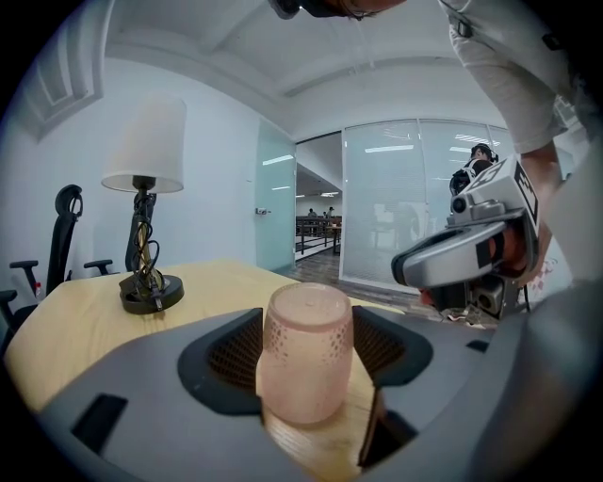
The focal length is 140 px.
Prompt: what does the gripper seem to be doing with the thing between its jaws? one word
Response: grasping

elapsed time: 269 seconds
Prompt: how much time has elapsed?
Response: 269 seconds

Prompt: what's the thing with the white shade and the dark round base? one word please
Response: lamp

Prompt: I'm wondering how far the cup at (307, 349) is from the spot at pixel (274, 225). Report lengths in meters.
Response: 2.08 metres

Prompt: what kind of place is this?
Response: an office room

